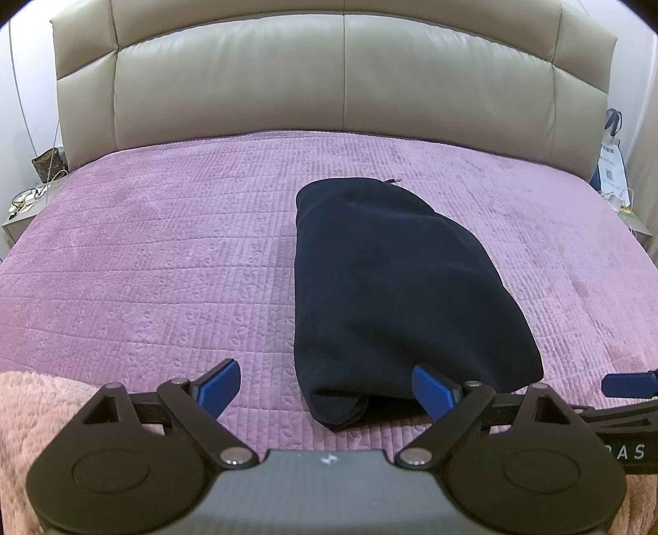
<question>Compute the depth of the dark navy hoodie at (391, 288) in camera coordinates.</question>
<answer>273 millimeters</answer>
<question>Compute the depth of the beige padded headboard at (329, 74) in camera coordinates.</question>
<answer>630 millimeters</answer>
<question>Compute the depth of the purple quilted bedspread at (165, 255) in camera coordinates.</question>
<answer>437 millimeters</answer>
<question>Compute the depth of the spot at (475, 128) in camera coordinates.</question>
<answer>702 millimeters</answer>
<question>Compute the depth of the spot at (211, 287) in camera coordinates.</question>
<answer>393 millimeters</answer>
